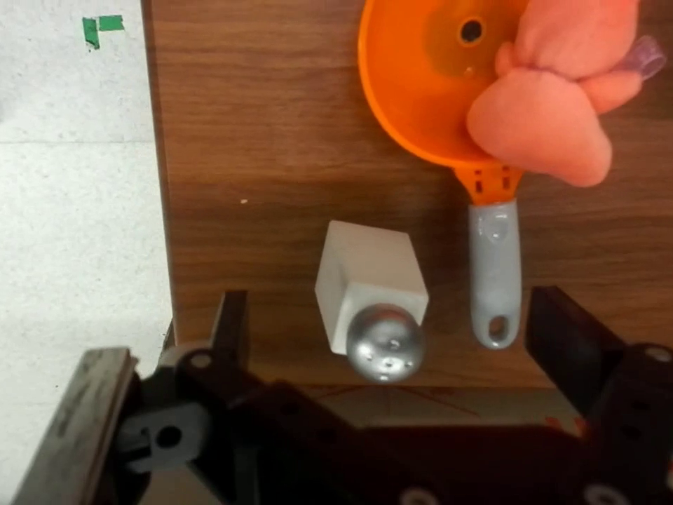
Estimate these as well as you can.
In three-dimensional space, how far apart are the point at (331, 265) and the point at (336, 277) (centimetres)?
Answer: 1.3 cm
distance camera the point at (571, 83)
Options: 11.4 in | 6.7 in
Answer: 6.7 in
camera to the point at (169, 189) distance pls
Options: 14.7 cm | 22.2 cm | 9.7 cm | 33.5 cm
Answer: 22.2 cm
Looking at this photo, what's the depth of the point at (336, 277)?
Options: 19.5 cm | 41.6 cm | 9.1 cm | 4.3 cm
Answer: 19.5 cm
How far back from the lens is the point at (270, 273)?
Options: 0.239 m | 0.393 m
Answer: 0.239 m
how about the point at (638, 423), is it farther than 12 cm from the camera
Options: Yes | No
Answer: No
